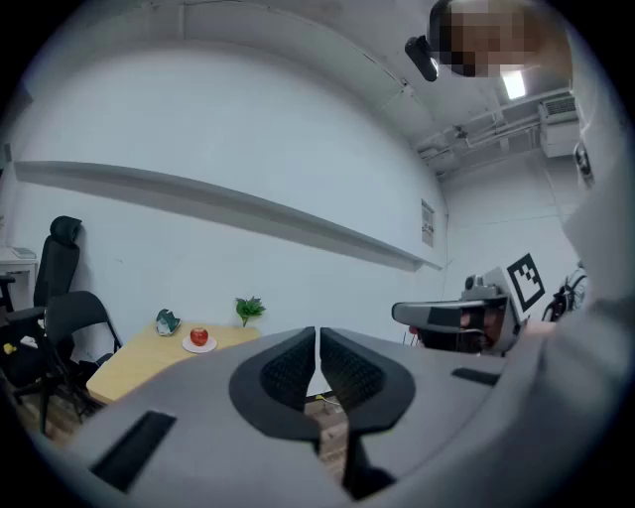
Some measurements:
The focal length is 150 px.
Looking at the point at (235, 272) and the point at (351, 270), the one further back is the point at (351, 270).
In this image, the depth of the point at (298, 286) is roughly 40 inches.
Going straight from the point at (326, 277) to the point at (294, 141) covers 40 inches.
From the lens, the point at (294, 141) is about 34 inches away.
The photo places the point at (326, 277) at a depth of 45 inches.
